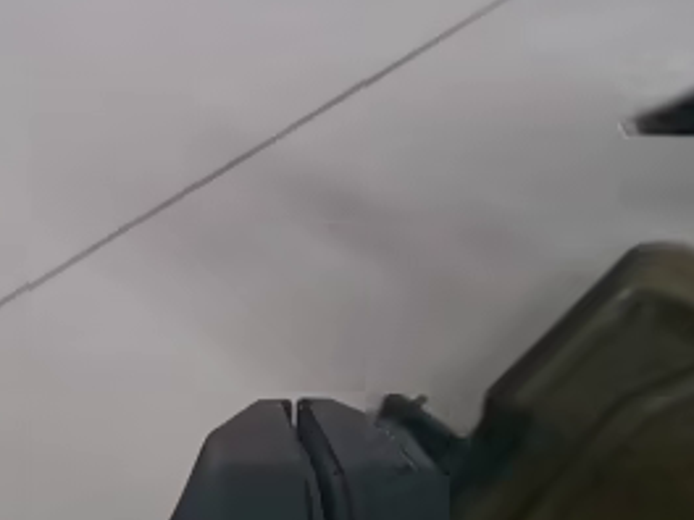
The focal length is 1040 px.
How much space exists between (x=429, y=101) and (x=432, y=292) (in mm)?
100

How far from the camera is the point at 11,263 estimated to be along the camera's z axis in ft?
0.895

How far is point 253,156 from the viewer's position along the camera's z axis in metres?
0.321

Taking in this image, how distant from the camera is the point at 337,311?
10.44 inches

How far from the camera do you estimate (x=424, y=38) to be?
0.387 m

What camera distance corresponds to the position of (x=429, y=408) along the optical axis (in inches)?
9.44

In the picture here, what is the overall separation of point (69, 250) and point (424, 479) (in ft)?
0.721

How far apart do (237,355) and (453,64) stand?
165 millimetres

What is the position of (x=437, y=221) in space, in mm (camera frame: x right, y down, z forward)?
(24, -10, 299)

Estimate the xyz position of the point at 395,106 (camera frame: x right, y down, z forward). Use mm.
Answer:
(15, -50, 350)

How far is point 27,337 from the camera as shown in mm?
251

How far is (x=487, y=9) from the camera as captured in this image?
0.408 m

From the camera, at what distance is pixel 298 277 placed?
0.906 ft

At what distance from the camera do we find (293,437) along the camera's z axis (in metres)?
0.083

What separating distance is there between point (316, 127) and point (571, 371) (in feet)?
0.416

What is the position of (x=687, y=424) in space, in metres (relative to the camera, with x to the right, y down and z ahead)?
(0.075, 0.037, 0.240)
